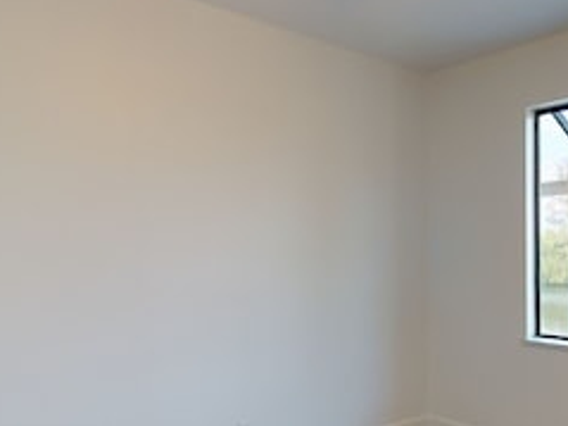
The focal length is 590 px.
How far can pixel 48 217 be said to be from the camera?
9.20ft

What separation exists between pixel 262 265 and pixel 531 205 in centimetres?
179

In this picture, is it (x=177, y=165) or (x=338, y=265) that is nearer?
(x=177, y=165)

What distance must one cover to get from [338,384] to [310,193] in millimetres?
1253

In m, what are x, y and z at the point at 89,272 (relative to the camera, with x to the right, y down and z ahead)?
(-0.92, 0.30, 2.90)

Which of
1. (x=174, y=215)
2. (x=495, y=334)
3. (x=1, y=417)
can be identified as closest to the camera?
(x=1, y=417)

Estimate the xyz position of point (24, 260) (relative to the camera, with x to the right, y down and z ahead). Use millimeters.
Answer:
(-1147, 224, 2734)

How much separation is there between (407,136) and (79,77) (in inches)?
91.7

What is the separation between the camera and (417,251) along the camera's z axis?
4.29 meters

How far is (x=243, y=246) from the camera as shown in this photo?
343 centimetres

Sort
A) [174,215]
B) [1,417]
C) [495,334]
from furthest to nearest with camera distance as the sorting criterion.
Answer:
[495,334], [174,215], [1,417]

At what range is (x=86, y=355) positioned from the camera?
2866 millimetres

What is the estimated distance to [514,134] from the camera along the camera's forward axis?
3806 millimetres

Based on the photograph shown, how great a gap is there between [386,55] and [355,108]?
44 cm

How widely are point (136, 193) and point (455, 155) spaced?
7.47ft

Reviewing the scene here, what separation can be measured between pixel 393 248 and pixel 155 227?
5.87ft

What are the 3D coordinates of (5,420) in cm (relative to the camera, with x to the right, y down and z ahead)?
(-121, 92, 265)

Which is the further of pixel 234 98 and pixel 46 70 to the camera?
pixel 234 98

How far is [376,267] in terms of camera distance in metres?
4.06

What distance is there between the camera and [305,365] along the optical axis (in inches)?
144

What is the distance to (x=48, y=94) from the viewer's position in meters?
2.83

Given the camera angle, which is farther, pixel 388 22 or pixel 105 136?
pixel 388 22

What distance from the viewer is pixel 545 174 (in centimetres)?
380
